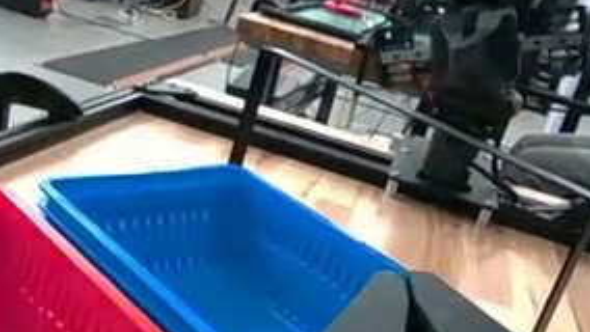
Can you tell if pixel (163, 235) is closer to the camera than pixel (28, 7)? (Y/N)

Y

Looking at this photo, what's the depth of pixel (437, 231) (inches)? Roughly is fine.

27

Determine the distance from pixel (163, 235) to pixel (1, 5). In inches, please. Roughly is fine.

209

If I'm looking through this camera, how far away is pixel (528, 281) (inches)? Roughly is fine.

24

